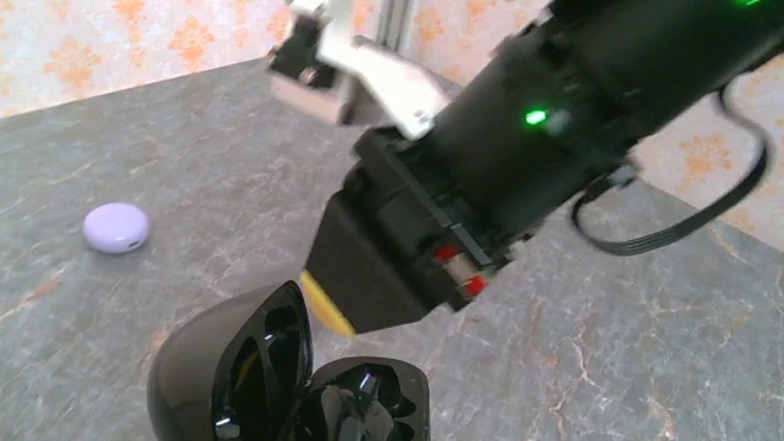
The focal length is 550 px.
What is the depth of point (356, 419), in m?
0.070
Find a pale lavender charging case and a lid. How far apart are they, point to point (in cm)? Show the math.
Pale lavender charging case: at (116, 226), depth ≈ 42.7 cm
Lid: at (228, 378), depth ≈ 6.9 cm
Gap in the image plane ≈ 17.3 cm
Depth gap = 42.7 − 6.9 = 35.8 cm
Straight-line distance = √(gap in the image plane² + depth gap²) = √(17.3² + 35.8²) = 39.8 cm
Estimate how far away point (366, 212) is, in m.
0.216
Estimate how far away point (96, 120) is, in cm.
56.6
